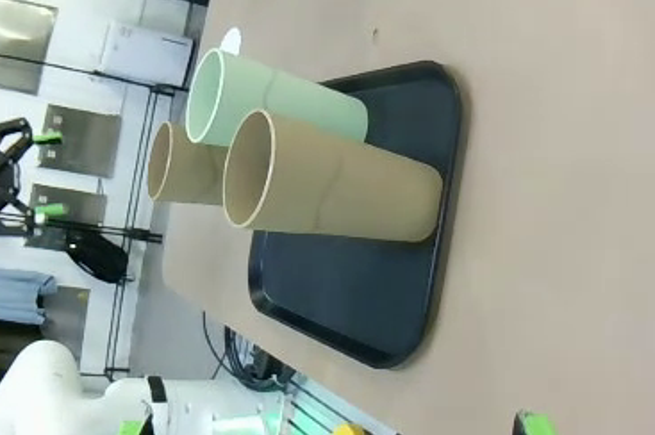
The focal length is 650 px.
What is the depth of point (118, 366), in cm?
432.8
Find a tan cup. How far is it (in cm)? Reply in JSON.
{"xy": [297, 177], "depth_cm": 42.5}
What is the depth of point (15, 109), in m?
3.718
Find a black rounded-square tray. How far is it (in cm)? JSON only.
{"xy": [361, 296], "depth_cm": 59.2}
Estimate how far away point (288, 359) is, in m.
0.692
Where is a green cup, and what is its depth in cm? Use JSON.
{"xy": [234, 84], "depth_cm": 52.7}
